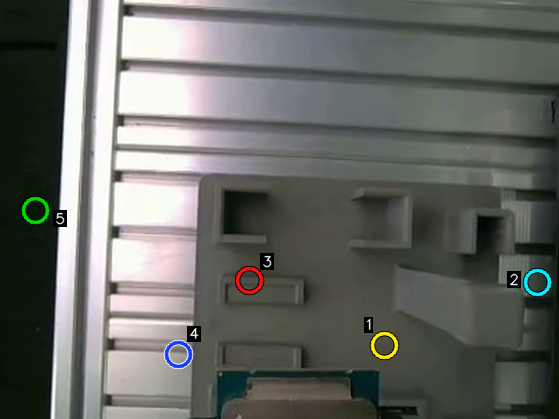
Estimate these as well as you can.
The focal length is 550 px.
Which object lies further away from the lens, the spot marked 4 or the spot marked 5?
the spot marked 5

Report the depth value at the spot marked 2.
408 millimetres

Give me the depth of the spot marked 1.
391 millimetres

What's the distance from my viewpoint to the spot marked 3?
374 millimetres

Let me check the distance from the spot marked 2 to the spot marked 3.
215 millimetres

